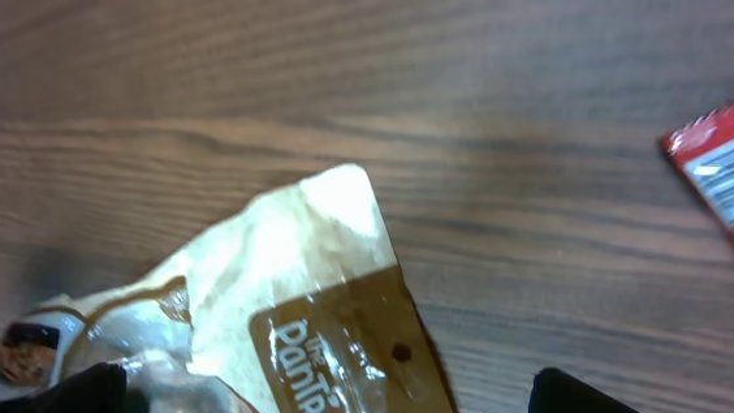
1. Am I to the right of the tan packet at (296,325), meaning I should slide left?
Yes.
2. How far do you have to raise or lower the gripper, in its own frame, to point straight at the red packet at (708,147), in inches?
In the tool frame, the vertical correction needed to align with the red packet at (708,147) is 1.6 in up.
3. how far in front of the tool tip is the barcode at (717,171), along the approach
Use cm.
5.2 cm.
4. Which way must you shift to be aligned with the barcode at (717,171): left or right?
It's right for the barcode at (717,171).
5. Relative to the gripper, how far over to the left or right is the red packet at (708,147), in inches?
4.5 in to the right.
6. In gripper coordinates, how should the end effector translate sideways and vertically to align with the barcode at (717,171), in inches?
To line the gripper up with the barcode at (717,171) in its own frame, it should move 4.6 in to the right and 1.4 in up.
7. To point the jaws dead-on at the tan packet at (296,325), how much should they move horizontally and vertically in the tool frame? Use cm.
Move 1.6 cm to the left and 4.3 cm down.
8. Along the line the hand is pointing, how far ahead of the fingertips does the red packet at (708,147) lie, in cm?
5.5 cm in the pointing direction.
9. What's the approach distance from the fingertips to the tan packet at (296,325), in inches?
Looks like 3.2 in.
